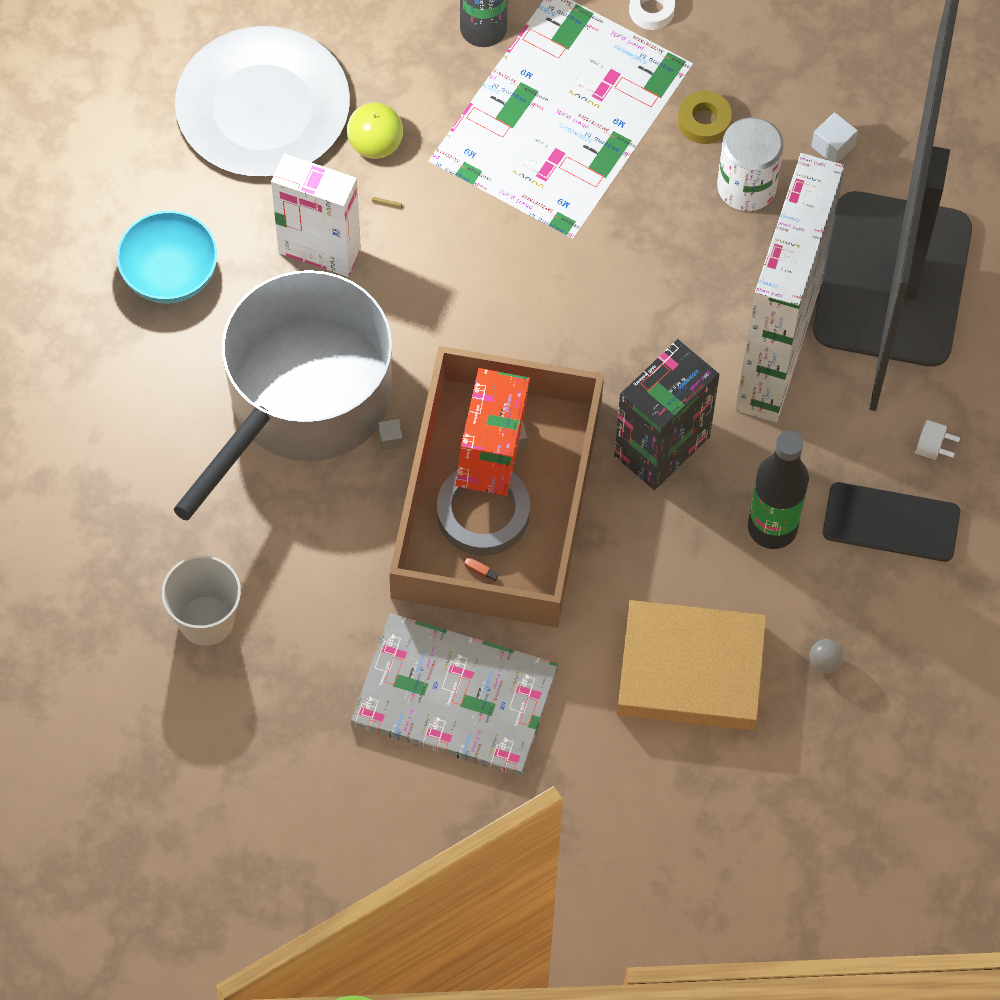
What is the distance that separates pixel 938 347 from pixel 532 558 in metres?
0.567

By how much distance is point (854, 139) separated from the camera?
13.754ft

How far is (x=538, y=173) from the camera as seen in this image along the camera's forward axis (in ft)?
13.760

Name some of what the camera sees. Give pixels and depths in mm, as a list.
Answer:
- can [750, 164]: 4076 mm
- cup [202, 598]: 3948 mm

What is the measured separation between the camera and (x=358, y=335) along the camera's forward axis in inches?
161.17

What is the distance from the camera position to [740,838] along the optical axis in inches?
151.03

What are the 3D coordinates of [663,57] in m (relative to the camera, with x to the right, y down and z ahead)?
(0.207, -0.561, 4.266)

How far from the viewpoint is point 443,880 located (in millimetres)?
2886

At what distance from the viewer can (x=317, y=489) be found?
4.012 meters

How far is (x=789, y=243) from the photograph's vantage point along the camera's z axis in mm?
3811

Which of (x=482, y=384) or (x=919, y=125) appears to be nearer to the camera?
(x=482, y=384)

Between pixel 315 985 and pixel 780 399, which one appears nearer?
pixel 315 985

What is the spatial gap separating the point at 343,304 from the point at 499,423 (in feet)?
0.894

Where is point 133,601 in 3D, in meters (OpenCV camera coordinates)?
(-0.430, 0.119, 3.950)

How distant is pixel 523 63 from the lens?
4.260 meters

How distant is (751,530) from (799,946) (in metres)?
0.506

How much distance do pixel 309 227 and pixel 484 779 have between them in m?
0.708

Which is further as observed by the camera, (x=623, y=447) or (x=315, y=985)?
(x=623, y=447)
